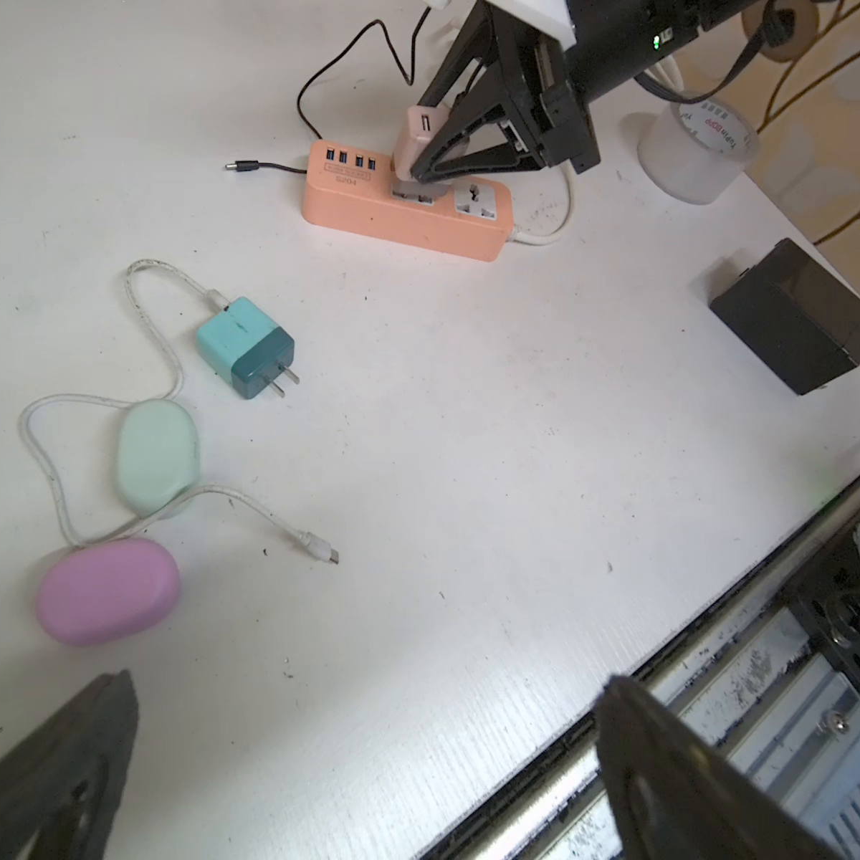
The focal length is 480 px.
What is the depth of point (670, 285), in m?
0.41
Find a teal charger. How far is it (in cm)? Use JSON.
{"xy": [246, 345], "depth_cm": 27.7}
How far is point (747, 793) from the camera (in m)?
0.07
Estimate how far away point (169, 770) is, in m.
0.21
